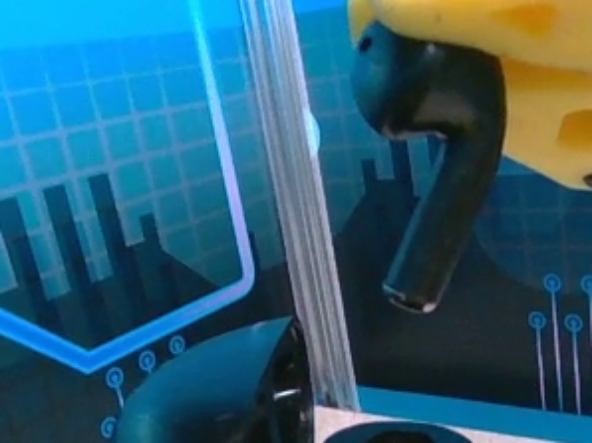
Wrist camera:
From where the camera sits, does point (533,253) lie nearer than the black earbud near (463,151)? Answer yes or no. no
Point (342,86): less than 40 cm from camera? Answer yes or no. no
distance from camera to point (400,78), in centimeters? 7.5 cm
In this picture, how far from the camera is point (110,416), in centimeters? 68.0 cm
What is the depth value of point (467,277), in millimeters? 761 mm
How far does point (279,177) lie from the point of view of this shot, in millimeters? 836 mm
